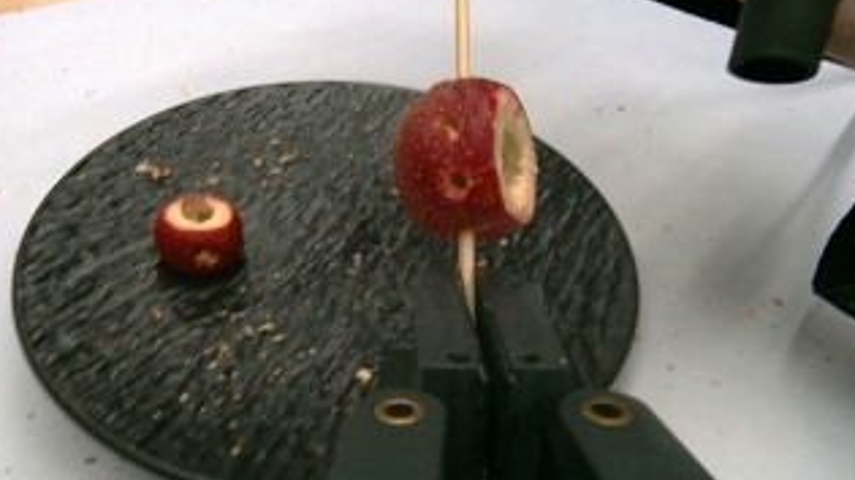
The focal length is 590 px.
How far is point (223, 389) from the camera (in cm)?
16.6
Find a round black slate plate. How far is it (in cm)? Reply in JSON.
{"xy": [202, 370], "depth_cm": 17.1}
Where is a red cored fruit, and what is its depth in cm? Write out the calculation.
Pixel: (465, 142)
Endpoints: (465, 80), (465, 229)
Size in pixels = 229 - 80 = 149 px
Physical size ≈ 2.1 cm
Distance from the camera = focal length × physical size / size in pixels = 590 × 2.1 / 149 = 8.3 cm
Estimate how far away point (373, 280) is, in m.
0.210
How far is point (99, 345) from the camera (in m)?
0.167
